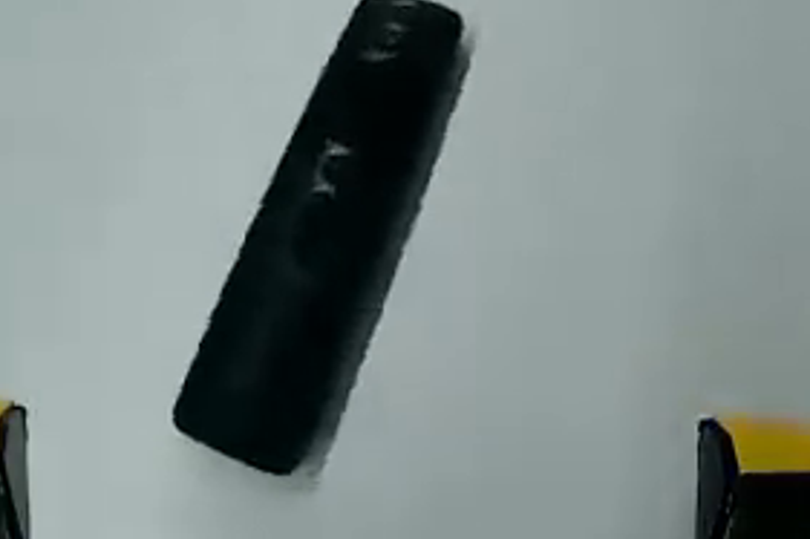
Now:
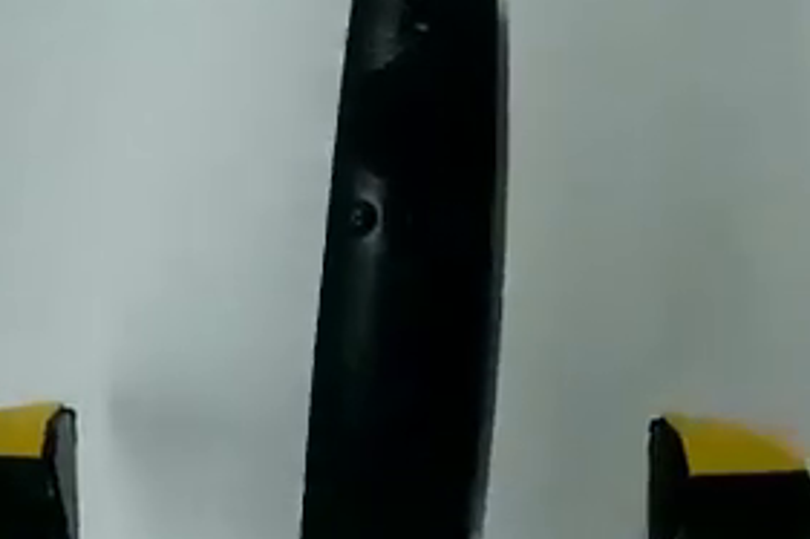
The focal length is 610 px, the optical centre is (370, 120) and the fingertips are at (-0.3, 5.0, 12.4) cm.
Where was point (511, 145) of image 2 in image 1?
[438, 162]
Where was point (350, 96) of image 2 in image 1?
[311, 107]
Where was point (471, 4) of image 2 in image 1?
[436, 38]
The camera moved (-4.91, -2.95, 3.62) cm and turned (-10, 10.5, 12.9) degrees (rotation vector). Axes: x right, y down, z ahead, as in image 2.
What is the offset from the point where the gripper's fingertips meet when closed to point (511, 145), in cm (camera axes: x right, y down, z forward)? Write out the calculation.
Same point in image 1: (438, 162)
Lens distortion: small
Without the rotation = (438, 162) rotated by (10, -10.5, -12.9) degrees = (322, 52)
Parallax in x = 322 − 511 = -189 px
Pixels from centre = 322 − 370 = -48 px
Depth = (focal length × move right − pixels from centre × move ahead) ÷ parallax = (610 × (-4.91) − (-48) × 3.62) ÷ (-189) = (-2995.1 − (-173.76)) ÷ (-189) = -2821.34 ÷ (-189) = 14.9 cm
Right of the camera = (x − centre x) × depth ÷ focal length = (511 − 370) × 14.9 ÷ 610 = 3.4 cm
Down from the camera = (y − centre y) × depth ÷ focal length = (145 − 120) × 14.9 ÷ 610 = 0.6 cm
From the fingertips = (right, down, depth) − fingertips = (3.4, 0.6, 14.9) − (-0.3, 5.0, 12.4) = (3.7, -4.4, 2.5) cm
Would closing now pinch that exact spot? no
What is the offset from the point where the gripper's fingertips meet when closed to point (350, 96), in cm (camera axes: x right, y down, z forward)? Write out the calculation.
Same point in image 1: (311, 107)
Lens distortion: small
Without the rotation = (311, 107) rotated by (10, -10.5, -12.9) degrees = (179, 25)
Parallax in x = 179 − 350 = -171 px
Pixels from centre = 179 − 370 = -191 px
Depth = (focal length × move right − pixels from centre × move ahead) ÷ parallax = (610 × (-4.91) − (-191) × 3.62) ÷ (-171) = (-2995.1 − (-691.42)) ÷ (-171) = -2303.68 ÷ (-171) = 13.5 cm
Right of the camera = (x − centre x) × depth ÷ focal length = (350 − 370) × 13.5 ÷ 610 = -0.4 cm
Down from the camera = (y − centre y) × depth ÷ focal length = (96 − 120) × 13.5 ÷ 610 = -0.5 cm
From the fingertips = (right, down, depth) − fingertips = (-0.4, -0.5, 13.5) − (-0.3, 5.0, 12.4) = (-0.1, -5.5, 1.1) cm
Would closing now pinch that exact spot? no
